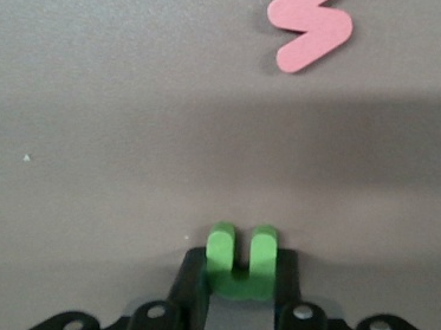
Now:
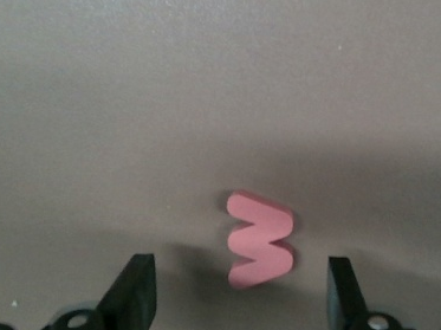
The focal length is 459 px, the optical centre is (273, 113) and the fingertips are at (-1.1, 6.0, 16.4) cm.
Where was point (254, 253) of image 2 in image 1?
[303, 23]
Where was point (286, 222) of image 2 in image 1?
out of view
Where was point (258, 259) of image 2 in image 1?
[308, 30]
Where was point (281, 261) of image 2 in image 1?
[338, 28]
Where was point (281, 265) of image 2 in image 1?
[339, 32]
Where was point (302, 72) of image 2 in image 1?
out of view
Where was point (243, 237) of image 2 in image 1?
[285, 5]
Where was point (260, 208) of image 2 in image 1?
out of view
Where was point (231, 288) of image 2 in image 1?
[281, 70]
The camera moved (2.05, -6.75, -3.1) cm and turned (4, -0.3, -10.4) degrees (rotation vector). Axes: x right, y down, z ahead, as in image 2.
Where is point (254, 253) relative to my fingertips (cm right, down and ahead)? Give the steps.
Match in image 1: (303, 23)
Lens distortion: small
Without the rotation = (303, 23) rotated by (-4, 0.3, 10.4) degrees = (318, 63)
Shift in y = 63 - 253 = -190 px
Pixels from centre = 63 - 113 = -50 px
Depth = (focal length × move down - pixels from centre × move ahead) / shift = (459 × (-6.75) - (-50) × (-3.1)) / (-190) = (-3098.25 - 155) / (-190) = -3253.25 / (-190) = 17.1 cm
Right of the camera = (x - centre x) × depth / focal length = (254 - 273) × 17.1 / 459 = -0.7 cm
Down from the camera = (y - centre y) × depth / focal length = (253 - 113) × 17.1 / 459 = 5.2 cm
From the fingertips = (right, down, depth) - fingertips = (-0.7, 5.2, 17.1) - (-1.1, 6.0, 16.4) = (0.4, -0.8, 0.7) cm
Between the fingers? maybe
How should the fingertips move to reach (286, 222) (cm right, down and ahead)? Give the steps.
Match in image 1: out of view, so can't triangulate
Estimated depth ≈ 16.8 cm
Right of the camera = (x - centre x) × depth / focal length = (286 - 273) × 16.8 / 459 = 0.5 cm
Down from the camera = (y - centre y) × depth / focal length = (222 - 113) × 16.8 / 459 = 4.0 cm
From the fingertips = (right, down, depth) - fingertips = (0.5, 4.0, 16.8) - (-1.1, 6.0, 16.4) = (1.6, -2.0, 0.4) cm
Between the fingers? no
